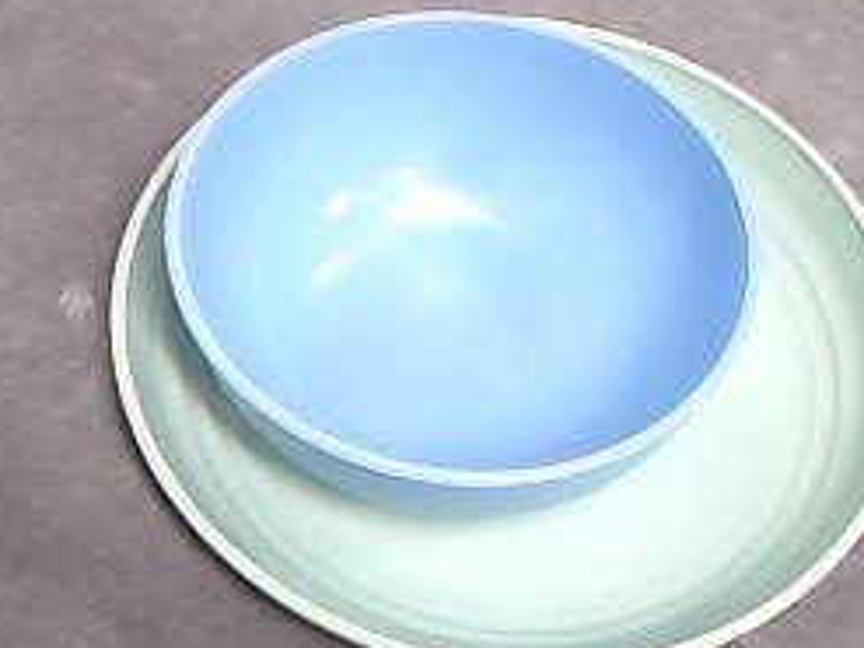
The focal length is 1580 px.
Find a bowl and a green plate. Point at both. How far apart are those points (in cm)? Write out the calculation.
Bowl: at (463, 253), depth ≈ 42.4 cm
Green plate: at (655, 569), depth ≈ 39.4 cm
Offset in the image plane ≈ 9.6 cm
Depth offset = 42.4 − 39.4 = 3.0 cm
Straight-line distance = √(offset in the image plane² + depth offset²) = √(9.6² + 3.0²) = 10.1 cm
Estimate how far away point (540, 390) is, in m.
0.41
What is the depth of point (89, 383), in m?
0.40
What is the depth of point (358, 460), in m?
0.36
